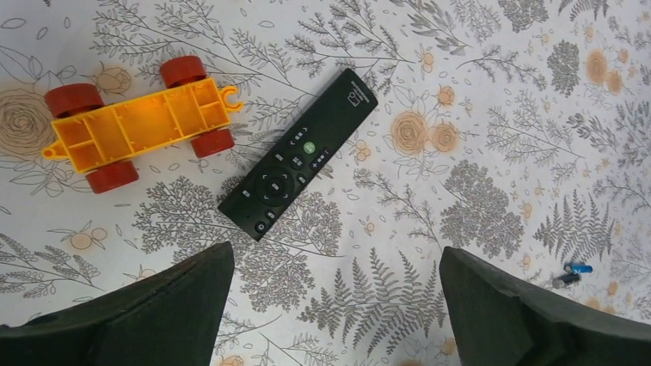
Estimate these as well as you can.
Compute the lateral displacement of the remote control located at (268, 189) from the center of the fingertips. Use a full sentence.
The side-to-side move that centers the gripper on the remote control located at (268, 189) is 5.2 cm left.
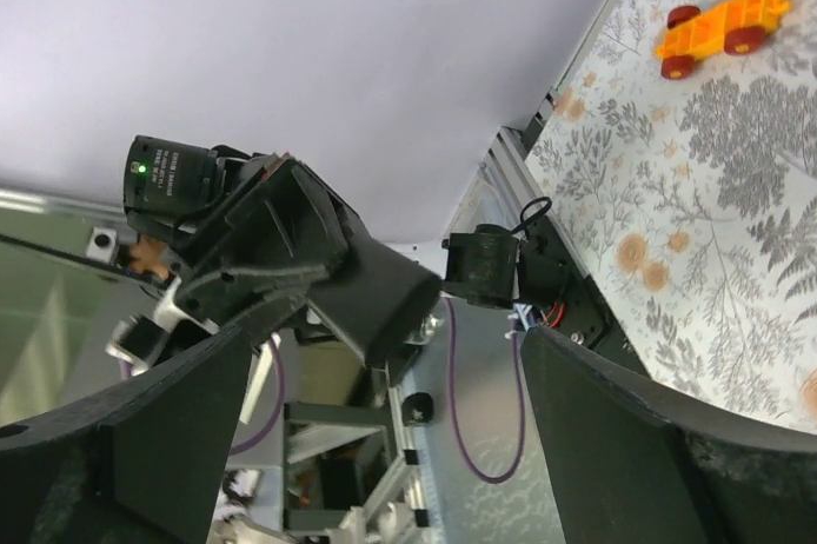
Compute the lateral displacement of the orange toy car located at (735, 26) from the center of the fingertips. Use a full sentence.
The side-to-side move that centers the gripper on the orange toy car located at (735, 26) is 28.7 cm right.
